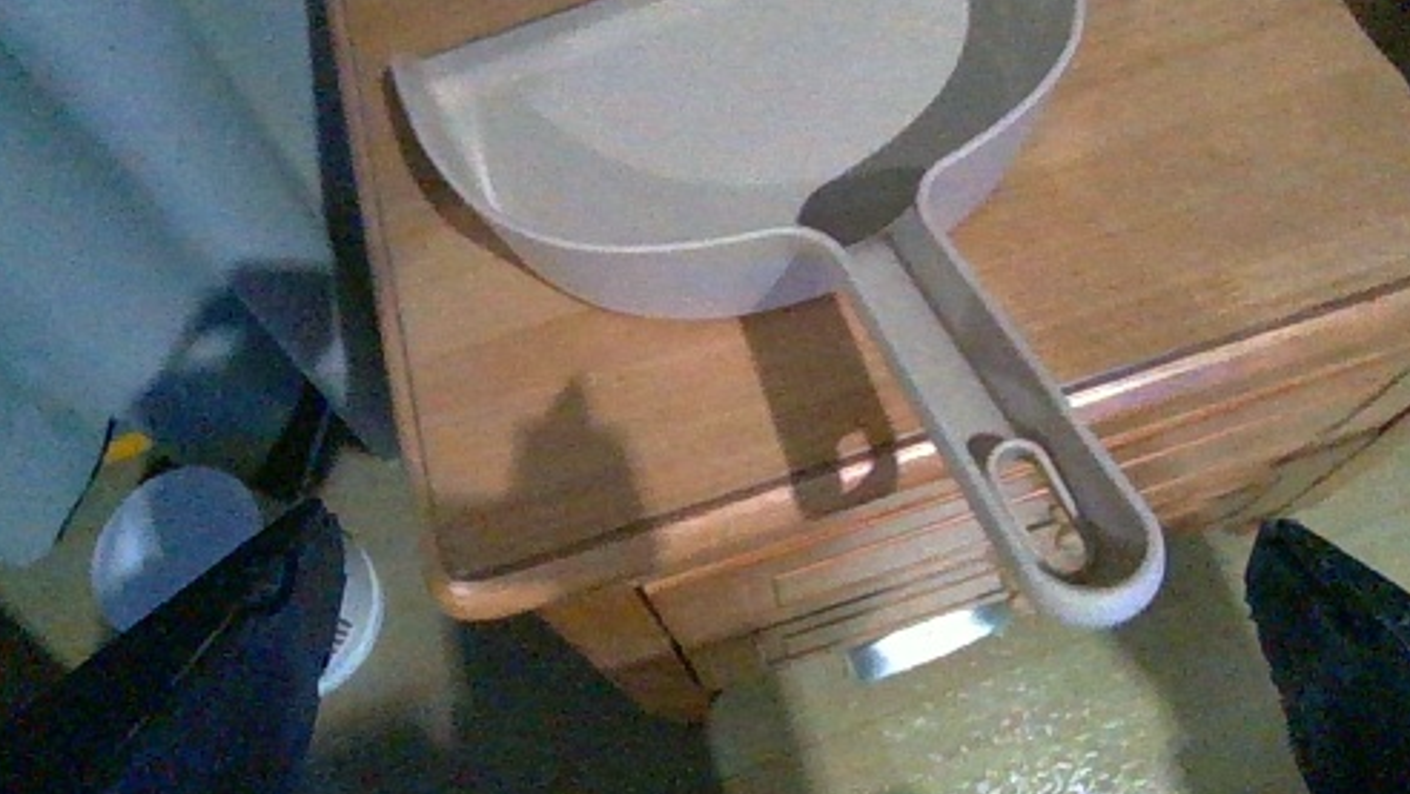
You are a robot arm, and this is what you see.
Question: Width across the dustpan handle, please. Tell me briefly.
Answer: Maybe 3.0 cm.

Question: Depth estimate for the dustpan handle, please. Tell me briefly.
Answer: 27.9 cm or so.

